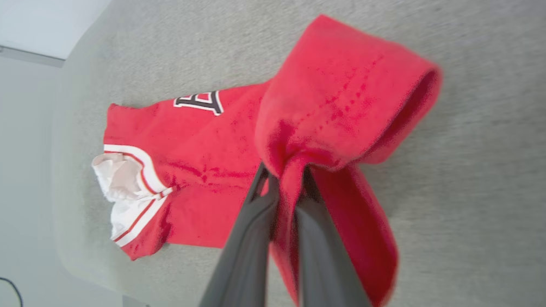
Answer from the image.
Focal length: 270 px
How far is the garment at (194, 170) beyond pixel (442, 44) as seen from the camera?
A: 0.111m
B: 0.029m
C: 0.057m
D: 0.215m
A
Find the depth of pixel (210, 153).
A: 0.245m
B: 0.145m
A
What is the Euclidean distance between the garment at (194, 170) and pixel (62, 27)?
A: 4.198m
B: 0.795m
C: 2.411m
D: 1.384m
B
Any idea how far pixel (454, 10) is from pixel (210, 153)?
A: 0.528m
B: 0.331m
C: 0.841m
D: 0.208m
D
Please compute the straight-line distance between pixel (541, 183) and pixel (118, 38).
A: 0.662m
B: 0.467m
B
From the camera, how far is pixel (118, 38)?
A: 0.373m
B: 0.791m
A
